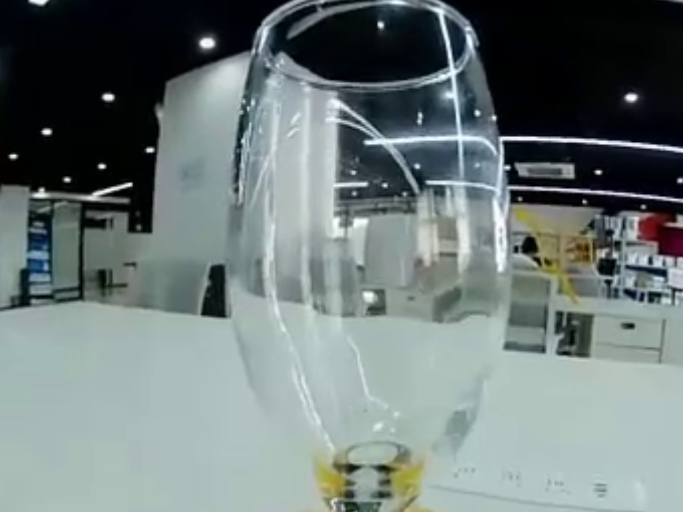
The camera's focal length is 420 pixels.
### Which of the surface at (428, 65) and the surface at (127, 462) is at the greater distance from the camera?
The surface at (127, 462)

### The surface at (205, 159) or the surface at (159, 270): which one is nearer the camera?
The surface at (159, 270)

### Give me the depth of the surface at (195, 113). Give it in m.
About 2.88 m

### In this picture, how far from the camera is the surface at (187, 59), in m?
About 3.30 m

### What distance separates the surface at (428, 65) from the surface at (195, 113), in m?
About 3.18 m

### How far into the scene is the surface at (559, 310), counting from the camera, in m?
About 1.99 m

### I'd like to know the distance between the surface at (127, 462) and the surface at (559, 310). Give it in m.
About 2.13 m

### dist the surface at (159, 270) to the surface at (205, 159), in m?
About 1.34 m

